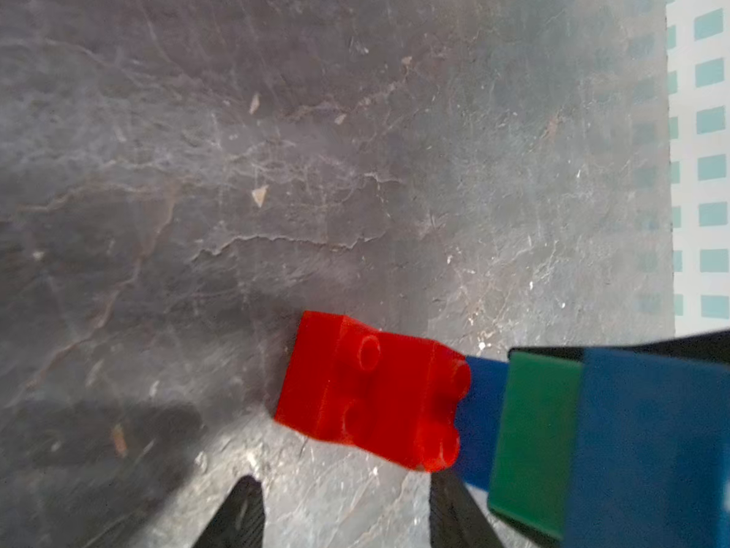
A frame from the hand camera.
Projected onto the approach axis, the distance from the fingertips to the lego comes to 1 in.
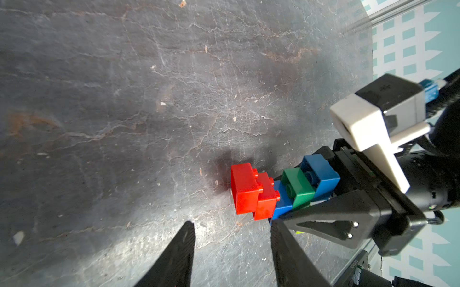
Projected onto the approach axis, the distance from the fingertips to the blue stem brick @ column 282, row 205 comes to 2 in.
